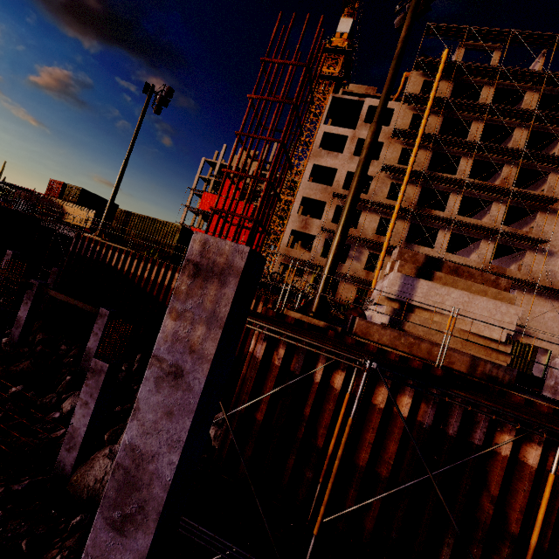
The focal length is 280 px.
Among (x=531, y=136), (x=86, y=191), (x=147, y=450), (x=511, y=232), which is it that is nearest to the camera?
(x=147, y=450)

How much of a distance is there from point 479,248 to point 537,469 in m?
27.6

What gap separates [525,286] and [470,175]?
14.1m

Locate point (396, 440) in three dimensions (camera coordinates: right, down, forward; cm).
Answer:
(255, 353, 612)

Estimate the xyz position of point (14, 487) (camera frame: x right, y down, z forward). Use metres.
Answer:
(-7.51, 5.90, 7.91)

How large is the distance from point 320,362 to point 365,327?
6.44 feet

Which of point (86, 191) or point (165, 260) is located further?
point (86, 191)

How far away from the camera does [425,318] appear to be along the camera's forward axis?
369 inches

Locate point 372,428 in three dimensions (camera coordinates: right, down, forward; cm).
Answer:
(208, 333, 624)

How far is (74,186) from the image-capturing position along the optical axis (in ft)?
117

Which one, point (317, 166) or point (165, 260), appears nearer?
point (165, 260)

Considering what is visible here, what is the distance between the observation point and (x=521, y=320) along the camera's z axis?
1037 inches

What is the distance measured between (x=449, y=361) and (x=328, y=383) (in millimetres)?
3345

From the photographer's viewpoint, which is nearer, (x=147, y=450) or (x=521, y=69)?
(x=147, y=450)

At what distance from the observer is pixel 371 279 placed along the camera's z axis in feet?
96.8

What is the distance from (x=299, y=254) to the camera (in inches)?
1236

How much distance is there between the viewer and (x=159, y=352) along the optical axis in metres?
2.65

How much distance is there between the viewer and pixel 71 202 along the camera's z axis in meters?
35.7

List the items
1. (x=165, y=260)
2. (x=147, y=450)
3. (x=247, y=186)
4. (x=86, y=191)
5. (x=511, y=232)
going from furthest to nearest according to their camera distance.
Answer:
(x=247, y=186) > (x=86, y=191) > (x=511, y=232) > (x=165, y=260) > (x=147, y=450)

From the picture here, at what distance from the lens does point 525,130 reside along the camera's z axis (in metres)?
28.0

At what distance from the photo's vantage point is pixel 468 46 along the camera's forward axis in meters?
30.1

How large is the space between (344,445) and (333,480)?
0.63m

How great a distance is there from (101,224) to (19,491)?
15482mm
